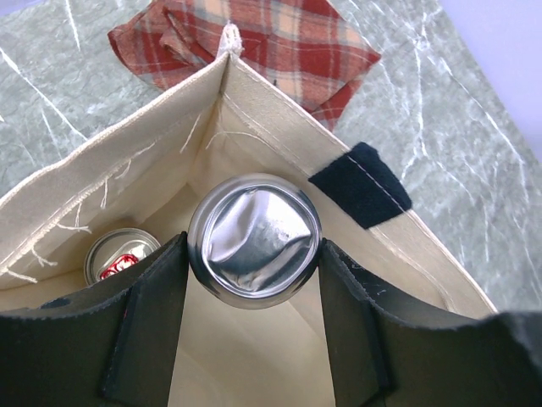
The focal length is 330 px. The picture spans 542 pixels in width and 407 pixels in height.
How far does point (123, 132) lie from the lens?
11.5cm

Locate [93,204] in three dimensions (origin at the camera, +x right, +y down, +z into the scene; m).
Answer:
(-0.071, 0.000, 0.133)

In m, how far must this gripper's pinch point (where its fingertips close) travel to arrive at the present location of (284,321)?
0.25

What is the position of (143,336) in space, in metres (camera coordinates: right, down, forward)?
(-0.034, 0.035, 0.088)

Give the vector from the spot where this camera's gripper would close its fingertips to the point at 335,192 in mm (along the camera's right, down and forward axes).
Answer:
(36, -24, 1)

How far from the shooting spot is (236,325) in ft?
1.19

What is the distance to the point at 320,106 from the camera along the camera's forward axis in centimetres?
40.5

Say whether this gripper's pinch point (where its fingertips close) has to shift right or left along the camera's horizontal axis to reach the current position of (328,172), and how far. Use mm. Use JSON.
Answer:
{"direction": "right", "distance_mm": 31}

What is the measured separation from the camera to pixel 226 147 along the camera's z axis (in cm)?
18.7

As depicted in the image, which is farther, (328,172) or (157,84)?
(157,84)

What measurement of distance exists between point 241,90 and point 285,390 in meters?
0.34

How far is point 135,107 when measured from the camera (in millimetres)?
367

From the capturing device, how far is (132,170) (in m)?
0.14

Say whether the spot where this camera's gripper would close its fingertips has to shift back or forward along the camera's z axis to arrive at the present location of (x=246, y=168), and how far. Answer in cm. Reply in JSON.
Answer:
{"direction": "forward", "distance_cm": 4.5}

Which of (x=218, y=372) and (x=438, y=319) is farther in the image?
(x=218, y=372)

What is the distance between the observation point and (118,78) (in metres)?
0.37

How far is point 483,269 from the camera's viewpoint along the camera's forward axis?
46.8 cm

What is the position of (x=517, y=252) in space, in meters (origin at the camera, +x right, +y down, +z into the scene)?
(0.370, 0.070, 0.490)

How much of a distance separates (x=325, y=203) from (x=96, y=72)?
1.073ft

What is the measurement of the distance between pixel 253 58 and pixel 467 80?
350 mm

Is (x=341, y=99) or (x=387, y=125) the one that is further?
(x=387, y=125)

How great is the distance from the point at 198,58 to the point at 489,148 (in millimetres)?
444

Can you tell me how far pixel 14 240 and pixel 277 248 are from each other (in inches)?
3.62

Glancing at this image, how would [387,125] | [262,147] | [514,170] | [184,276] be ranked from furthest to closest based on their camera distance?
[514,170], [387,125], [262,147], [184,276]

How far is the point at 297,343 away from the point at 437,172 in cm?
30.4

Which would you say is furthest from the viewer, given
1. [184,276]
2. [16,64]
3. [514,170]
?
[514,170]

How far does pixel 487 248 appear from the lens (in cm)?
47.4
